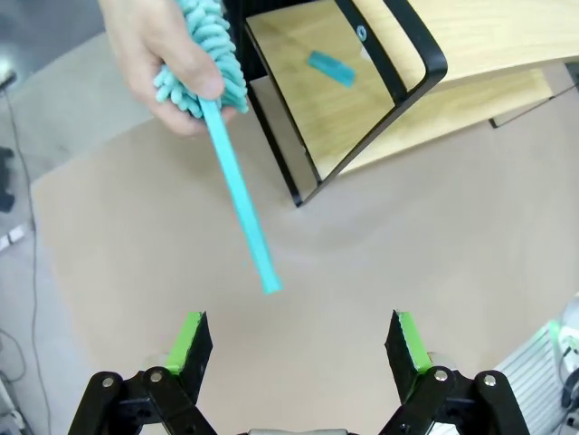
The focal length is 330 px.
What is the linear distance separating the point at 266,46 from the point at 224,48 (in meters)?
0.129

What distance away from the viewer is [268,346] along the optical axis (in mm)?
434

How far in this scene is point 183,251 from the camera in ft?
1.418

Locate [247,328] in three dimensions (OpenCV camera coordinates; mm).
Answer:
(-63, 144, 433)

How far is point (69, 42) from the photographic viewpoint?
1318 mm

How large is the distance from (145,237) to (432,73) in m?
0.419

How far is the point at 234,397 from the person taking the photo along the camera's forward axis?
422 mm

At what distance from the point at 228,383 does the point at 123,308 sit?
183 millimetres

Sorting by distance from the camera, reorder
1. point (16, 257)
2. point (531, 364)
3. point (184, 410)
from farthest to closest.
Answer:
point (16, 257), point (531, 364), point (184, 410)

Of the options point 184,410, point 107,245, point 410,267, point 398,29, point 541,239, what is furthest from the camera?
point 541,239

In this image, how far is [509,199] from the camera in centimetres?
50.3

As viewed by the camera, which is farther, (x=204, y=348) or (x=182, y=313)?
(x=182, y=313)

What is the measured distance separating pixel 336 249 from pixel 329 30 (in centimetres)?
28.6

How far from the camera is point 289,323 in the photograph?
441 mm

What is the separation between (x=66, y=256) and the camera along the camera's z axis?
1.343 ft

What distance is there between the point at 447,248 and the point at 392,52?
1.390 feet

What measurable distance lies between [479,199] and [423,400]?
50.1 cm

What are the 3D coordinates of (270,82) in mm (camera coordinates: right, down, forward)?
(-36, -215, 469)

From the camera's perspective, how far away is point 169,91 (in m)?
0.191

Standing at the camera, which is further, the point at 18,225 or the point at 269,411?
the point at 18,225

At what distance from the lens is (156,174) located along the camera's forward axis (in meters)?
0.438

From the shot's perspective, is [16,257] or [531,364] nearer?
[531,364]

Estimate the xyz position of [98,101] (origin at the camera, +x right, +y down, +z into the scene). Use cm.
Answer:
(-94.0, -58.3, 130.9)
